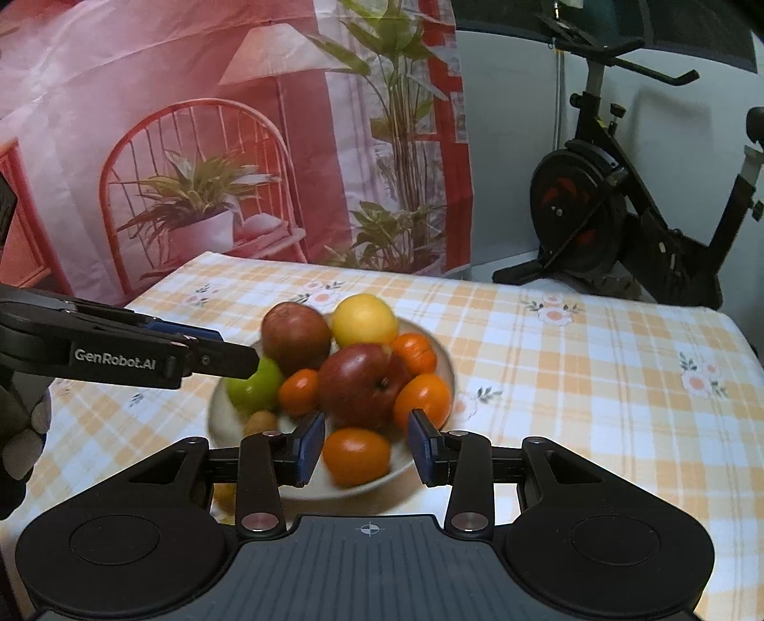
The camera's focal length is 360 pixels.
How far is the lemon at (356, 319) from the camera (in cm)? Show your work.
Real size: about 5.4 cm
Edge pixels: (331, 321), (396, 318)
Size in the image = sqrt((396 - 331)^2 + (321 - 318)^2) = 65 px
Distance = focal length * real size / size in the image = 360 * 5.4 / 65 = 29.9 cm
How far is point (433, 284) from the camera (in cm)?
42.4
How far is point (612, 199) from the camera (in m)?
0.855
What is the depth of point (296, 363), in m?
0.282
